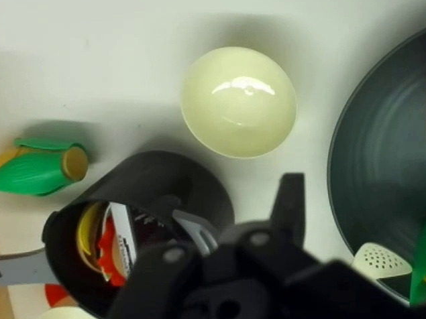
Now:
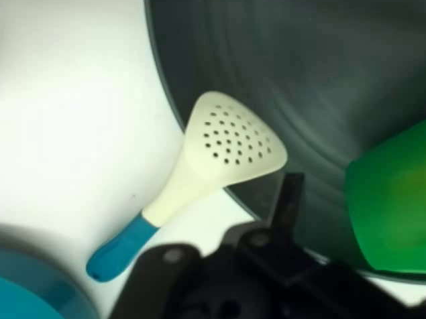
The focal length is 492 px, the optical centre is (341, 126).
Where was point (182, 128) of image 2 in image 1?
[353, 253]
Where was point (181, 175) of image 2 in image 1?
hidden
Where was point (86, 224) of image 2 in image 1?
hidden
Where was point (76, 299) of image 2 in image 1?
out of view
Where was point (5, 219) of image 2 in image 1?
hidden
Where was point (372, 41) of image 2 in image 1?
out of view
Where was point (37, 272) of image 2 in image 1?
out of view
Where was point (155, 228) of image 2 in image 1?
hidden
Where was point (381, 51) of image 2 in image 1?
out of view
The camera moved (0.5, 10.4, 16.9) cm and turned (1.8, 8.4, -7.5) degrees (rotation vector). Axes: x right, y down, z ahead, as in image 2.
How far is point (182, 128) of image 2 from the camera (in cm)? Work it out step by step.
Match in image 1: (353, 253)
Lens distortion: small
With the camera's turn undone = (353, 253) rotated by (-1.8, -8.4, 7.5) degrees = (262, 267)
Parallax in y = 267 - 128 = 139 px
Pixels from centre = 267 - 126 = 141 px
Depth = (focal length · move down - pixels from centre · move ahead) / parallax = (492 · 10.4 - 141 · 16.9) / 139 = (5116.8 - 2382.9) / 139 = 2733.9 / 139 = 19.7 cm
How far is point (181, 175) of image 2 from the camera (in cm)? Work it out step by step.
Match in image 1: hidden, so can't triangulate
Depth ≈ 20.6 cm
